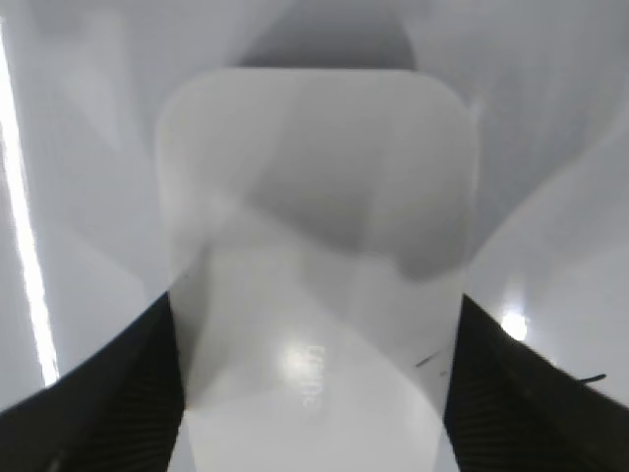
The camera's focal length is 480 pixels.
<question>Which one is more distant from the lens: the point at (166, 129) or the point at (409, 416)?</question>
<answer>point at (409, 416)</answer>
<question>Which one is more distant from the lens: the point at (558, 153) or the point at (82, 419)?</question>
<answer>point at (558, 153)</answer>
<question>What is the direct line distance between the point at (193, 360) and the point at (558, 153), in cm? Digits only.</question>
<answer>10</answer>
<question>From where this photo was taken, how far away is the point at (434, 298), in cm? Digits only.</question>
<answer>10</answer>
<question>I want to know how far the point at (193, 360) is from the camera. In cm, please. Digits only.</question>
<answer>11</answer>
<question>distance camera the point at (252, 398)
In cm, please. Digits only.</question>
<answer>11</answer>
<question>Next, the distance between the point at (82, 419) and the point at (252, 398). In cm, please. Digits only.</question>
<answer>4</answer>
